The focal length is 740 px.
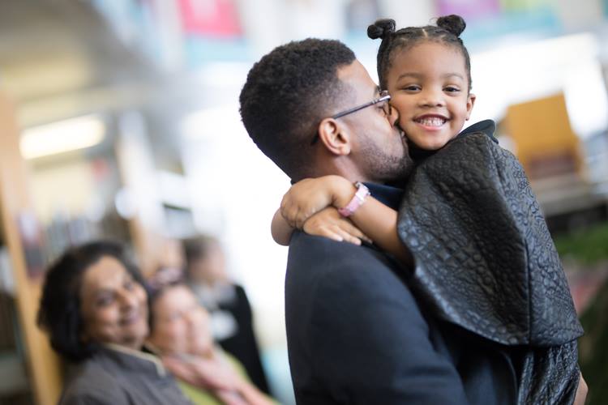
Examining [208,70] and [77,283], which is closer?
[77,283]

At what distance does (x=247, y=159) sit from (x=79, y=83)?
5.84 metres

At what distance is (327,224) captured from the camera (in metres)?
1.25

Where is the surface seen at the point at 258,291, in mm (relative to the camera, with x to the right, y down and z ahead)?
(-931, 1805, 15055)

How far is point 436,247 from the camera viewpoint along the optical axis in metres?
1.16

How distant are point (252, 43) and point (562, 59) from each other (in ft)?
15.4

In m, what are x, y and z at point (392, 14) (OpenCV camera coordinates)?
(1.11, -2.35, 9.23)

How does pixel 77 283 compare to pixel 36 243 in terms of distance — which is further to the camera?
pixel 36 243

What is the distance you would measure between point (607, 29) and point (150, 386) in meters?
8.92

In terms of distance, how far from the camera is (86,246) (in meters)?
2.71

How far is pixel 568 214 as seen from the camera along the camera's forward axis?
5148 millimetres

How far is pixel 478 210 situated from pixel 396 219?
13 centimetres

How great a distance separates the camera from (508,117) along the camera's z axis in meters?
6.08

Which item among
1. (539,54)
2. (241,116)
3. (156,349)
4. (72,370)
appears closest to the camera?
(241,116)

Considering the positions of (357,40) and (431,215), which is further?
(357,40)

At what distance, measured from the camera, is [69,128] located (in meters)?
8.16

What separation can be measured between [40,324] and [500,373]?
1.96 metres

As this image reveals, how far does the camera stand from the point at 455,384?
1086 millimetres

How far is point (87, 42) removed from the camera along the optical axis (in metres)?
6.25

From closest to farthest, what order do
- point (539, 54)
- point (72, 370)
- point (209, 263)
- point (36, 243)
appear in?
point (72, 370)
point (36, 243)
point (209, 263)
point (539, 54)

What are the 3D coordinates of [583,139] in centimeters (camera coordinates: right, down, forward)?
(279, -63, 739)

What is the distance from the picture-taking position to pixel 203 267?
4727 millimetres
